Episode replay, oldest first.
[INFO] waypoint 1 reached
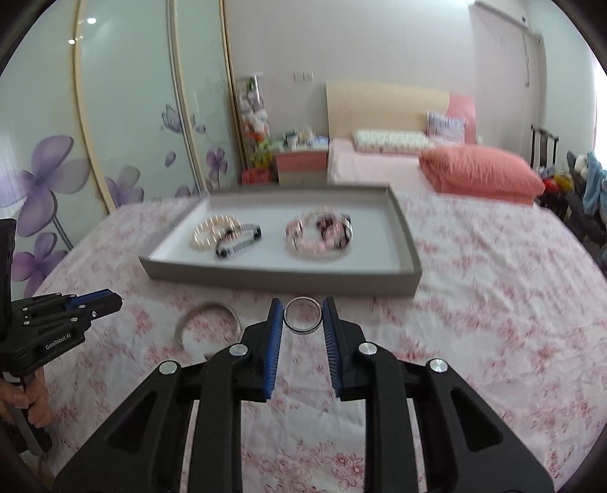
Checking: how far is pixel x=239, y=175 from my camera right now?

approximately 2.18 m

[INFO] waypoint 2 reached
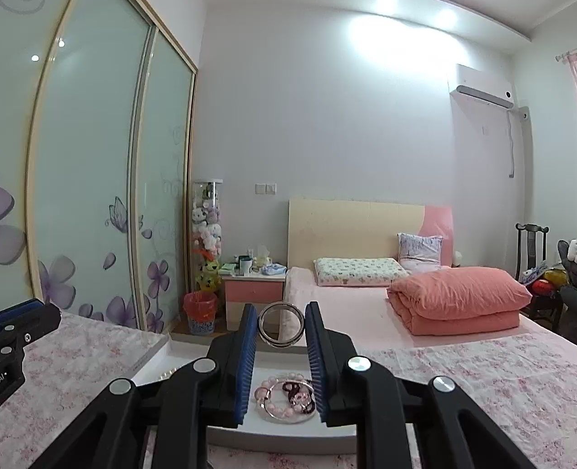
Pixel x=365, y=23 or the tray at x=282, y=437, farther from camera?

pixel x=365, y=23

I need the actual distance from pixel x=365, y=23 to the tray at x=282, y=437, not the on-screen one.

approximately 3.11 m

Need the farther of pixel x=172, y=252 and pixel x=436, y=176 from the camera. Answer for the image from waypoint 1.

pixel x=436, y=176

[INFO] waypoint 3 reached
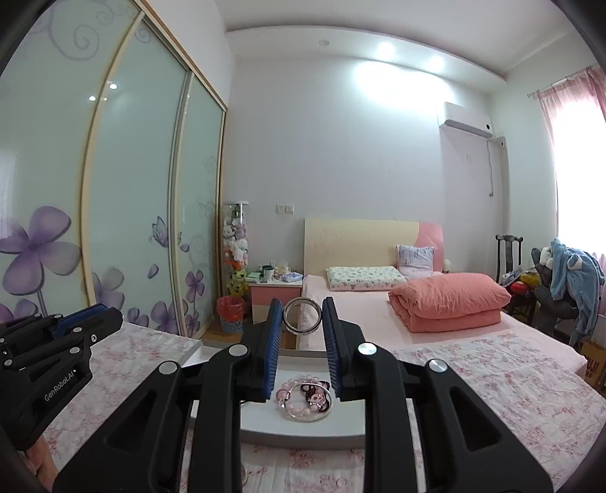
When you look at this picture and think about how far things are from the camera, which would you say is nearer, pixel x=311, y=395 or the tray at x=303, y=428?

the tray at x=303, y=428

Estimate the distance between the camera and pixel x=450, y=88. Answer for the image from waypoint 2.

approximately 2.16 m

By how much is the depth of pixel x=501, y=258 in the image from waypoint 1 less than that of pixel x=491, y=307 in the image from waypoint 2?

0.80 m

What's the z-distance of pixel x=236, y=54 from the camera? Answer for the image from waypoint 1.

approximately 1.61 m

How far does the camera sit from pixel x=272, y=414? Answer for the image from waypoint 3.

approximately 0.27 m

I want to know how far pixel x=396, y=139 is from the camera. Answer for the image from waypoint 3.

approximately 2.20 m

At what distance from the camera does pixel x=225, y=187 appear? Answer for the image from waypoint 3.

approximately 2.29 m

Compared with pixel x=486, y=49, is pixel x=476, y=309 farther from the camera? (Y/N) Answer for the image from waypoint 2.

N

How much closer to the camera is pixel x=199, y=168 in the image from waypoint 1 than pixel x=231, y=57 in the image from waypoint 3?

0.52 m

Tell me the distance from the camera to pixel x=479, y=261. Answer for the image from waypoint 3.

approximately 2.29 m

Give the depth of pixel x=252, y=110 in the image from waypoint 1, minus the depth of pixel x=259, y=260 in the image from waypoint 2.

-0.45 m

